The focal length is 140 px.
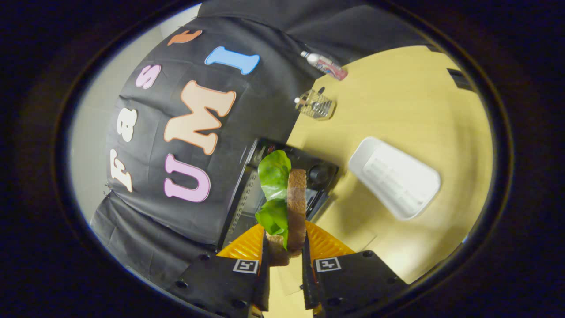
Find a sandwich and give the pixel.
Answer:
[289,207]

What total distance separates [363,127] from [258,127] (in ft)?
1.634

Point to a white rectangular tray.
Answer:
(395, 176)

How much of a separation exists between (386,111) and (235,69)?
685 millimetres

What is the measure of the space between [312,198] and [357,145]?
0.547 feet

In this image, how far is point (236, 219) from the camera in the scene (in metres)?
0.239

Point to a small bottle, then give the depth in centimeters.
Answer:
[324, 65], 35.2 centimeters

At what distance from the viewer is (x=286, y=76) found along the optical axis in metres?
0.602

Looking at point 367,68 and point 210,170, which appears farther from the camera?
point 210,170

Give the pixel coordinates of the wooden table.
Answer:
(410, 101)

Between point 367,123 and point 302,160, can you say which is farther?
point 367,123

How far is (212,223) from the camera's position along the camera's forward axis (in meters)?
0.765

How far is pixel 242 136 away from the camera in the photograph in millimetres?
658

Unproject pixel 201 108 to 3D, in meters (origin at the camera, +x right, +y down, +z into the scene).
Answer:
(-0.405, -0.305, 0.553)

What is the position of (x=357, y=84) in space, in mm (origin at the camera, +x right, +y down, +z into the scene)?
(227, -294, 348)

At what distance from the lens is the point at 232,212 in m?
0.232

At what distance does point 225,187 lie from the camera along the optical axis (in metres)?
0.717

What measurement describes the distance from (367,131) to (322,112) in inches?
6.76

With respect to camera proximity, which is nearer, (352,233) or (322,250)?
(322,250)

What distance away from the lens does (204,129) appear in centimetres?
59.1

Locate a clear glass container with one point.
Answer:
[315, 105]

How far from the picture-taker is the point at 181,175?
634 mm

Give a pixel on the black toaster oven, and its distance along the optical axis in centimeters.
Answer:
(251, 194), 23.0 centimeters
